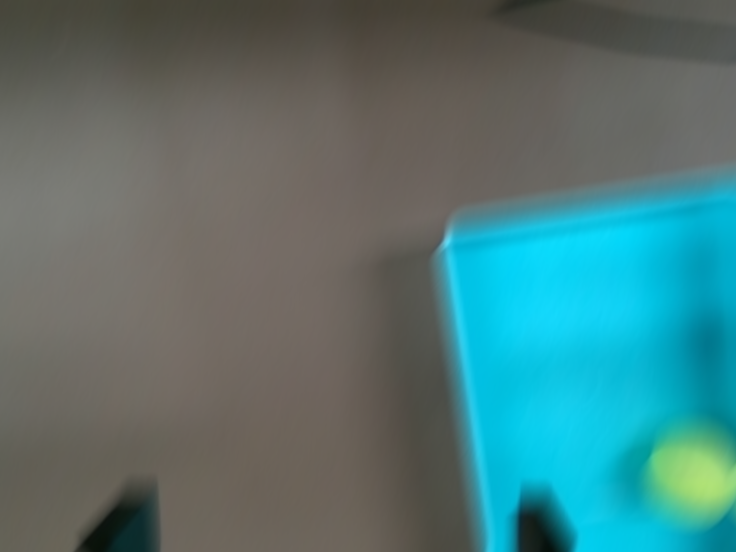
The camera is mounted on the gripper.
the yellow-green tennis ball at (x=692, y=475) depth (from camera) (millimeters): 454
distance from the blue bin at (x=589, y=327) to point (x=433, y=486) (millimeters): 183
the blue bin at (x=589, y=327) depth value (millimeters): 495
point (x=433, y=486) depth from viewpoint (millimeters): 508
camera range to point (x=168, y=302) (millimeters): 488
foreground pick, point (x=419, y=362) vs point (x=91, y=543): point (x=91, y=543)
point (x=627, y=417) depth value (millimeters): 504
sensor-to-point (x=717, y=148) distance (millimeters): 478
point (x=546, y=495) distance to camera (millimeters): 511
